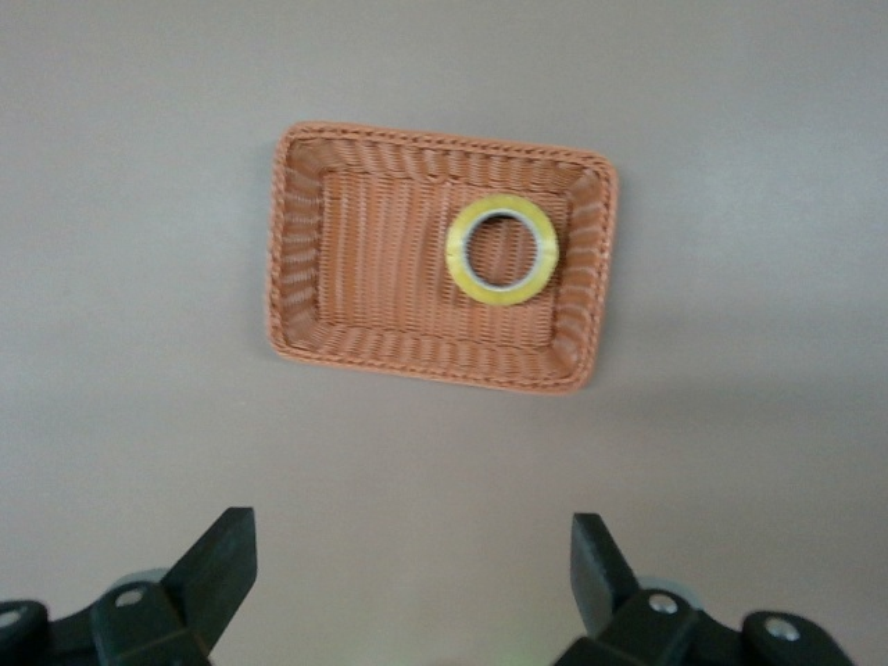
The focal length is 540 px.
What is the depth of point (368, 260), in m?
0.61
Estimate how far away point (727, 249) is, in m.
0.58
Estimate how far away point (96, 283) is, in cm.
63.5
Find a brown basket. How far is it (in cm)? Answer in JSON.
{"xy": [365, 297], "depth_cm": 61.2}
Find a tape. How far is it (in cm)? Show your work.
Location: (514, 207)
Endpoints: (446, 249), (558, 249)
Size in the image = 558 - 446 = 112 px
True size ≈ 11.4 cm
Depth = focal length × true size / size in the image = 540 × 11.4 / 112 = 55.0 cm
